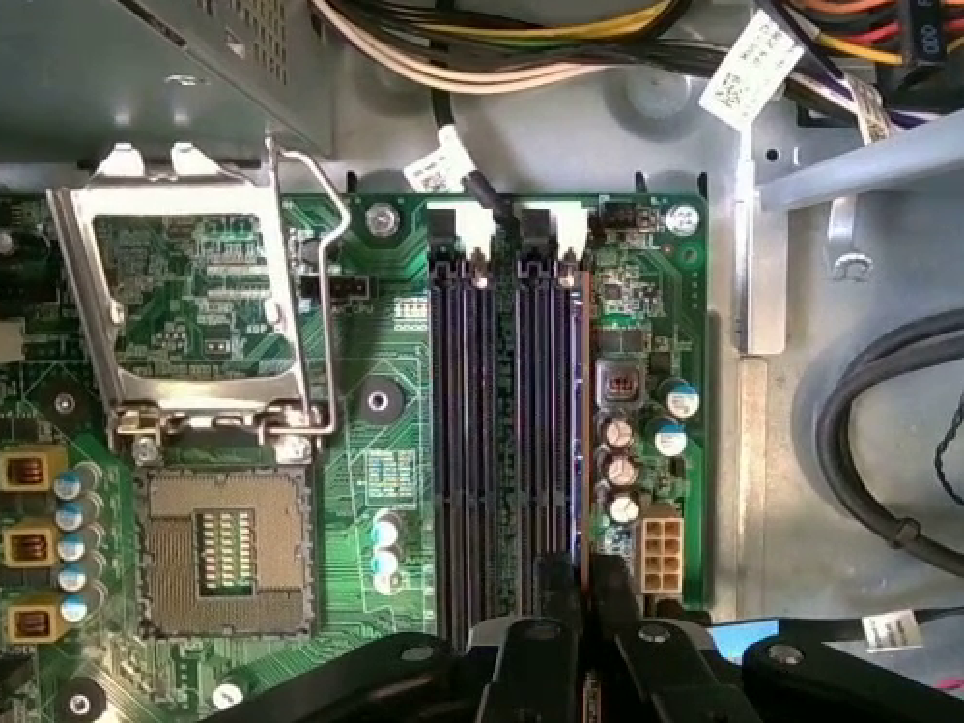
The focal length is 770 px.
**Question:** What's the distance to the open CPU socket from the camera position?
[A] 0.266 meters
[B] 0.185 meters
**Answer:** B

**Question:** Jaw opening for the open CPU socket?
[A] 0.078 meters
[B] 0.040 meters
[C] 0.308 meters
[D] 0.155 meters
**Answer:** B

